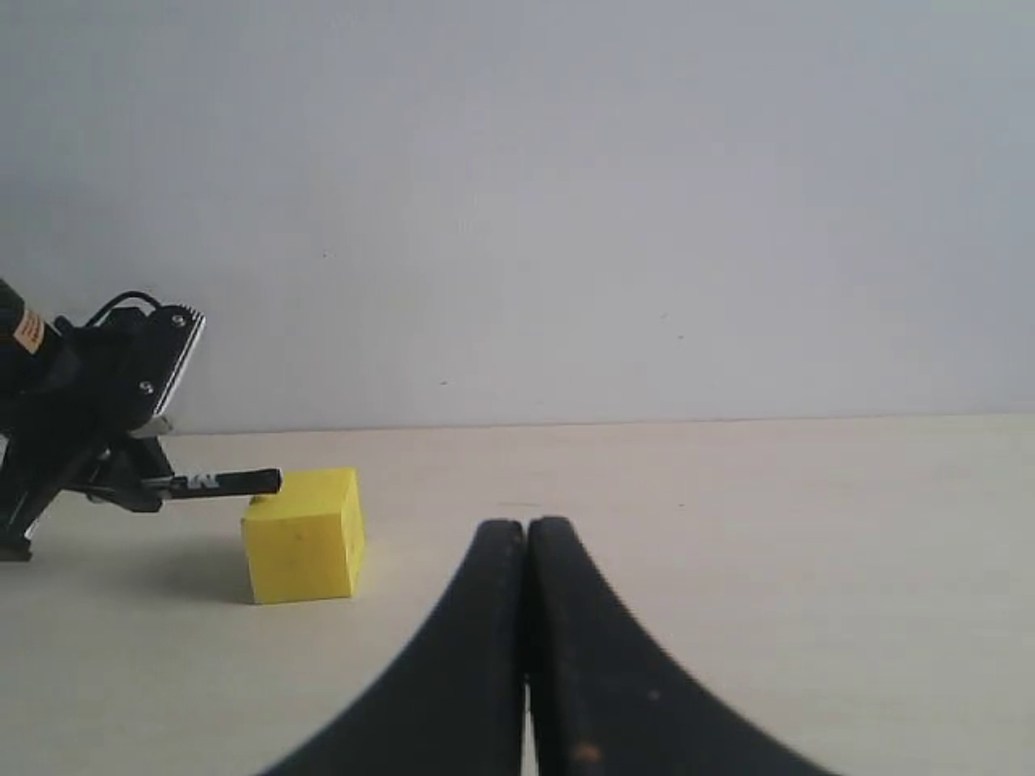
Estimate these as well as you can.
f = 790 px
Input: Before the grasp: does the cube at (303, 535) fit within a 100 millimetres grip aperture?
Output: yes
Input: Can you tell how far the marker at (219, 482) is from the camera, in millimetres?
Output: 456 millimetres
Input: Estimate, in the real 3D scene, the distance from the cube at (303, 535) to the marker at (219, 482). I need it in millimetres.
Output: 58 millimetres
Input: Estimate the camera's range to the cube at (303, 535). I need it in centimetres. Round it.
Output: 45 centimetres
